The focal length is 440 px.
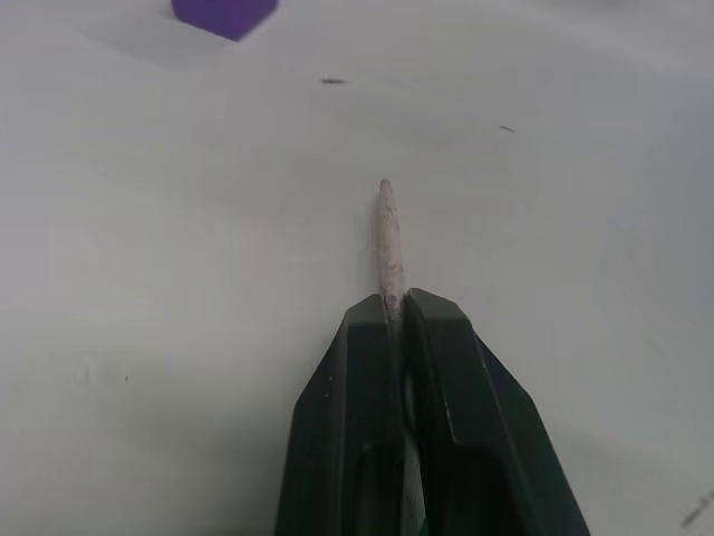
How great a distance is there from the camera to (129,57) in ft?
0.486

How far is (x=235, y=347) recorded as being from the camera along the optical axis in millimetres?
95

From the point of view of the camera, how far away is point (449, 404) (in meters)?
0.062

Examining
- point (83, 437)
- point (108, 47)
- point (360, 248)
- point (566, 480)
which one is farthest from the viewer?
point (108, 47)

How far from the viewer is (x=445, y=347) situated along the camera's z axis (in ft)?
0.232

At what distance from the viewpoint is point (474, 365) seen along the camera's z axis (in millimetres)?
68

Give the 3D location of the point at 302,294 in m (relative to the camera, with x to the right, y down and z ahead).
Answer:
(-0.012, 0.006, 0.103)

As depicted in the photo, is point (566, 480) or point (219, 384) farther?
point (219, 384)

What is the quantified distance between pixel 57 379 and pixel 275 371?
44 millimetres

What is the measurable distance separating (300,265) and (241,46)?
98 mm

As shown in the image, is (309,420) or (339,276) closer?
(309,420)

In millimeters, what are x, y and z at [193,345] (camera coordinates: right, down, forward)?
(-35, 17, 95)

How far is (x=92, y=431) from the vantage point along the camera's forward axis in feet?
0.275

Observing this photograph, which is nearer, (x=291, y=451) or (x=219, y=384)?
(x=291, y=451)

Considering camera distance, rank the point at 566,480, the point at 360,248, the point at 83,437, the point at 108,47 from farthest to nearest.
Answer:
the point at 108,47 > the point at 360,248 > the point at 83,437 > the point at 566,480

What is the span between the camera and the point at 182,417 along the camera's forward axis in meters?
0.086

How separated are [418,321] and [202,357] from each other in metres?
0.047

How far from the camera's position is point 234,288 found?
0.103m

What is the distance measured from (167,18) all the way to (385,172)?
0.354 feet

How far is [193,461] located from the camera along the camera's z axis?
0.082m

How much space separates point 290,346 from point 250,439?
2.0 cm

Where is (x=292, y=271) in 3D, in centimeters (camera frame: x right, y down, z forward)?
(-1.5, 0.1, 10.6)
